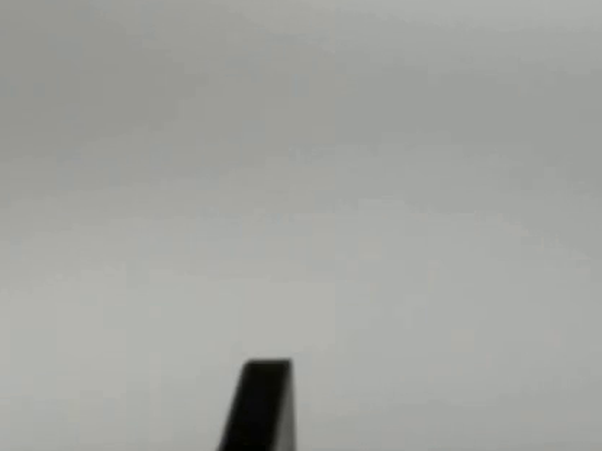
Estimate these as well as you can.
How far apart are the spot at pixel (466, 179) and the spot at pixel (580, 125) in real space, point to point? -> 53mm
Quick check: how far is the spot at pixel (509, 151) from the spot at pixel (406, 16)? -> 72mm
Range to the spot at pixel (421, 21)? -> 452mm
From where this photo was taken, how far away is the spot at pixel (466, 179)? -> 440mm
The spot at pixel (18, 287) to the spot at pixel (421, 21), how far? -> 202mm
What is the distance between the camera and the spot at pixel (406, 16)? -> 453mm
